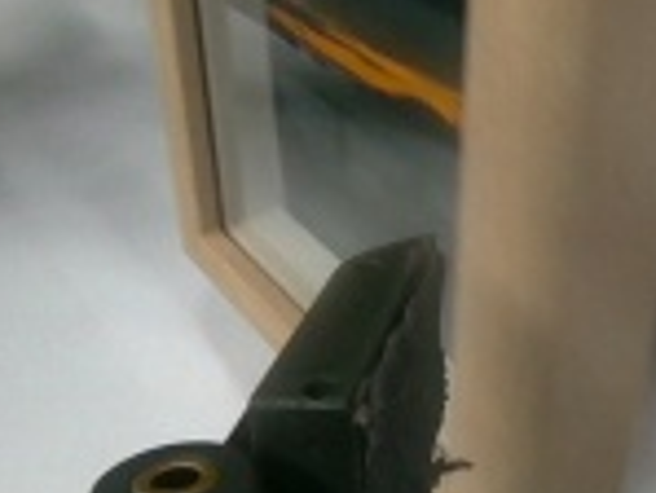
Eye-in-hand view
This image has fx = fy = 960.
Q1. Along the viewing direction, how far away is the surface at [297, 437] (centimeters)? Use a full sentence.
A1. Measured from the camera, the surface at [297, 437] is 7.0 cm away.

Q2. Distance of the surface at [297, 437] relative to the surface at [6, 85] (centimeters)? Use a full sentence.
A2. The distance from the surface at [6, 85] to the surface at [297, 437] is 29.5 cm.

Q3. Please estimate how far the surface at [411, 191] lies from the surface at [99, 468]. Use centimeters. Use a full sentence.
A3. The vector from the surface at [411, 191] to the surface at [99, 468] has a length of 10.3 cm.

Q4. Need the closer of the surface at [266, 332] and the surface at [411, 191] to the camera. Use a full sentence.
A4. Of the surface at [266, 332] and the surface at [411, 191], the lower depth value goes to the surface at [411, 191].

Q5. Say how far the surface at [204, 15] is from the surface at [266, 332]. Use centimeters. Use a full sentence.
A5. A straight line from the surface at [204, 15] to the surface at [266, 332] would be 6.3 cm long.

Q6. What's the z-distance of the surface at [6, 85] from the camera (centimeters)? Use a full sentence.
A6. From where the picture was taken, the surface at [6, 85] is about 34.1 cm away.

Q7. Quick one: depth of the surface at [99, 468] (centimeters)? Use a full sentence.
A7. The camera is separated from the surface at [99, 468] by 22.0 cm.

Q8. In this photo, does the surface at [204, 15] lie less than 39 cm from the point the shot was taken from?
A8. Yes

